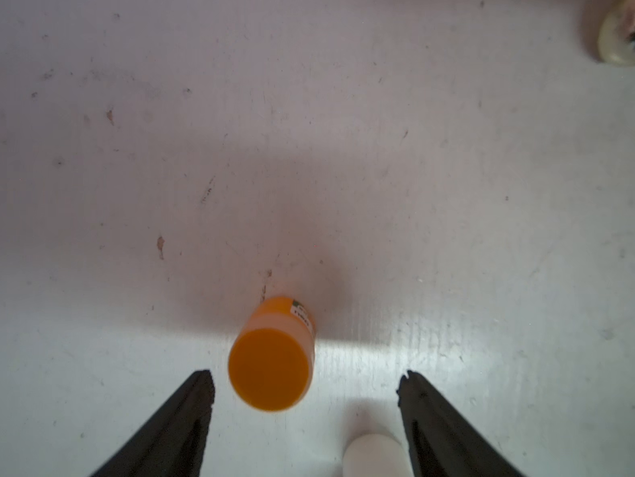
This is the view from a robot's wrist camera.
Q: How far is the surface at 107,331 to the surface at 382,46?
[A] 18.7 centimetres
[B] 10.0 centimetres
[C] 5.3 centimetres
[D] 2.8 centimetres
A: A
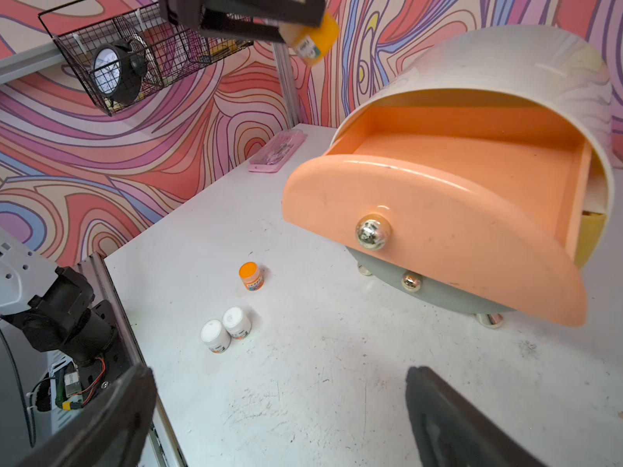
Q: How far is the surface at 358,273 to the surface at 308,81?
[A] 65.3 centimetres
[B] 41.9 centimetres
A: A
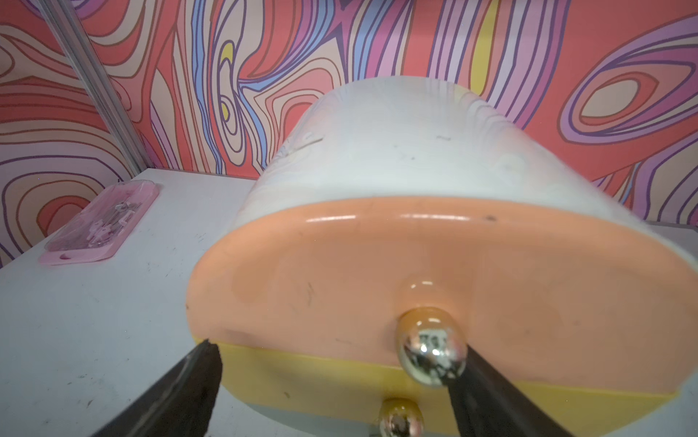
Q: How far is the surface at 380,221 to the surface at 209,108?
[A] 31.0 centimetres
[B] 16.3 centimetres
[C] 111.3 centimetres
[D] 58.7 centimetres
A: D
